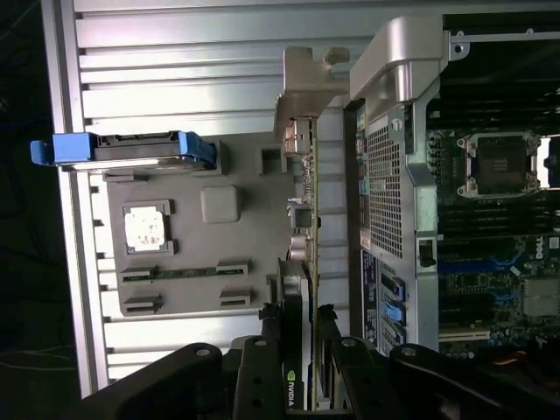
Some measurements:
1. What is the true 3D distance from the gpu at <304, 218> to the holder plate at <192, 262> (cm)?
29.4 centimetres
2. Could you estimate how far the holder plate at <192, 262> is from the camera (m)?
0.417 metres
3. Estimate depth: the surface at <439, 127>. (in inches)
15.4 inches
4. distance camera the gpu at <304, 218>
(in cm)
15.4 centimetres
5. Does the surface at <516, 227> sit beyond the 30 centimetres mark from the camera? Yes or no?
Yes
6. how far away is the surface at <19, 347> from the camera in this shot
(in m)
1.334 metres
